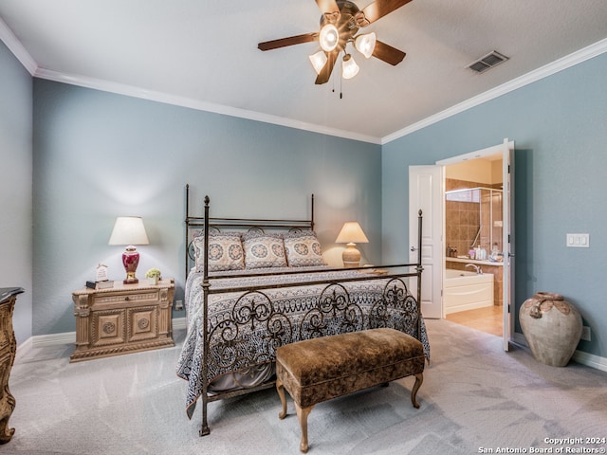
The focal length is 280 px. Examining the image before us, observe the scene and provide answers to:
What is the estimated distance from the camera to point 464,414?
1835mm

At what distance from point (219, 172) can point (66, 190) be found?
1606 millimetres

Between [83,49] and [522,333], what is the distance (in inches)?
204

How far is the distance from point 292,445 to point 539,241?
3.03 metres

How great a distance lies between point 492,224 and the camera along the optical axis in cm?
568

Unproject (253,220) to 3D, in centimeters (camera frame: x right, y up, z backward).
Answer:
(-68, 10, -385)

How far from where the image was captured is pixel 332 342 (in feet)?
5.83

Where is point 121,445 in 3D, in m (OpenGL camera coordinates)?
(-1.00, -1.20, -1.55)

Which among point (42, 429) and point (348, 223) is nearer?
point (42, 429)

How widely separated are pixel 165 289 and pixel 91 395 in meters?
1.03

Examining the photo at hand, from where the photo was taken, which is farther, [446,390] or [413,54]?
[413,54]

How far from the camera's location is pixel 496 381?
7.37ft

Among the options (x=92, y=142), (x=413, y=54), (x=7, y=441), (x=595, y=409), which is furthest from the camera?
(x=92, y=142)

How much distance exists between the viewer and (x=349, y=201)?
465 cm

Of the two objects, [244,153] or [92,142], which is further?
[244,153]

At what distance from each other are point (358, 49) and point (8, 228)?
10.6ft

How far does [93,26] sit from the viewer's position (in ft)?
7.49

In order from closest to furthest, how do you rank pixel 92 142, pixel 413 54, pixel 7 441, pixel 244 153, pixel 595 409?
pixel 7 441 < pixel 595 409 < pixel 413 54 < pixel 92 142 < pixel 244 153

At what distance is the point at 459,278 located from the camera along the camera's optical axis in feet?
14.0

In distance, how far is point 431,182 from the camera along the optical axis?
4039 millimetres

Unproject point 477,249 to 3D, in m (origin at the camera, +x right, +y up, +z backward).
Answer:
(3.32, -0.43, -5.41)

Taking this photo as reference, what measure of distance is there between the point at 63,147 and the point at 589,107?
16.9 feet

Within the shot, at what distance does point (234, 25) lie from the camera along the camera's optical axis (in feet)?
7.40
